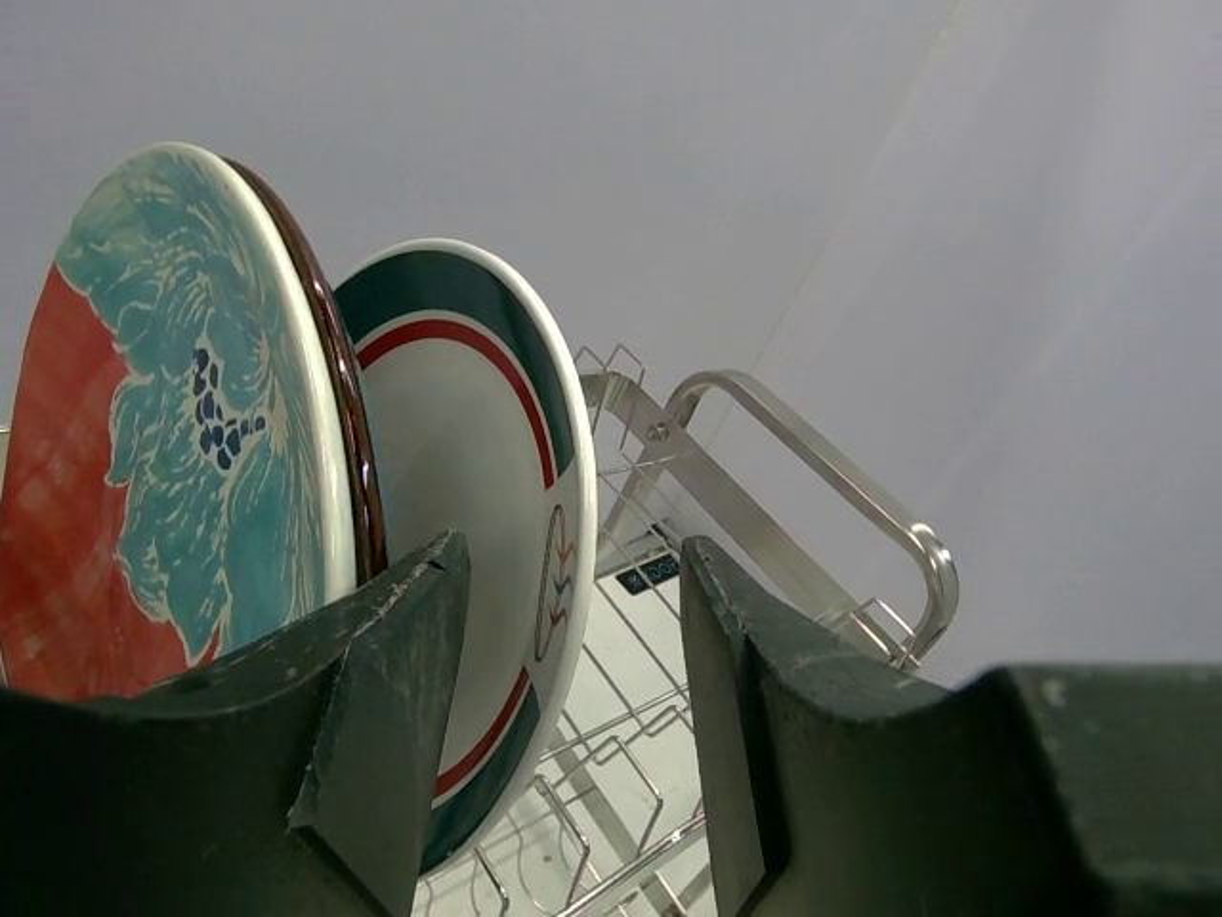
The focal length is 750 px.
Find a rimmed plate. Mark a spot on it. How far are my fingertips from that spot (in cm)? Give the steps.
Where the fingertips would meet: at (569, 550), depth ~ 14.9 cm
Rimmed plate: at (468, 373), depth ~ 17.1 cm
Forward = object depth - fingertip depth = 17.1 - 14.9 = 2.2 cm
Right of the fingertips ~ -2.4 cm
Down from the fingertips ~ -3.8 cm
Straight-line distance = sqrt(forward**2 + right**2 + down**2) = sqrt(2.2**2 + (-2.4)**2 + (-3.8)**2) = 5.0 cm
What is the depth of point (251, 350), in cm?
17.6
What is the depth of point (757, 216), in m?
0.69
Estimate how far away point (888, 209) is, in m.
0.74
